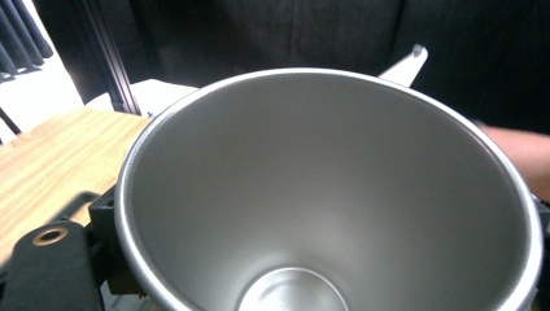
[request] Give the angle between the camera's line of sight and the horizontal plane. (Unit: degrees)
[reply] 41
